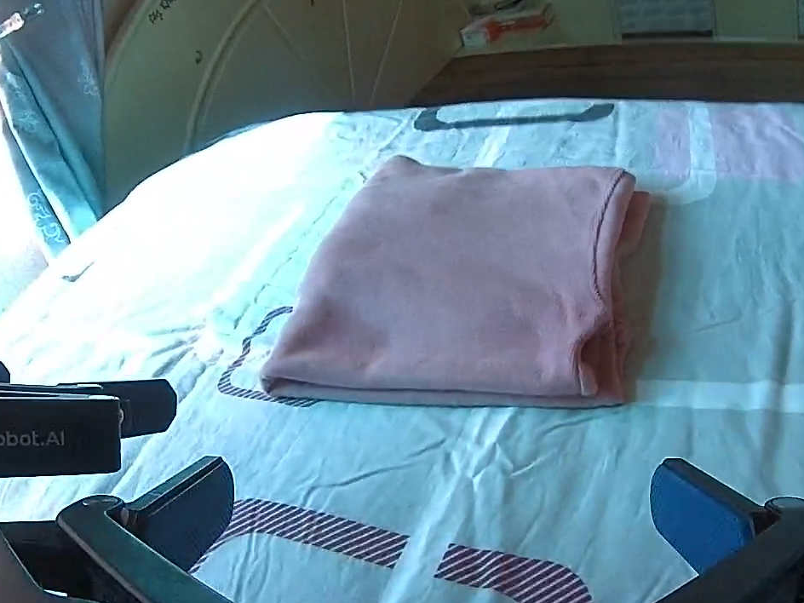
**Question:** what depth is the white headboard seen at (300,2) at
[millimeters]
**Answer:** 1431 millimeters

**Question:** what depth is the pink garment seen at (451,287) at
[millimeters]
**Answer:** 458 millimeters

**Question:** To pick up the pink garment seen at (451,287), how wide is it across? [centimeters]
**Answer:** 23.4 centimeters

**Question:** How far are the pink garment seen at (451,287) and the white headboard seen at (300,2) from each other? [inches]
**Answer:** 50.5 inches

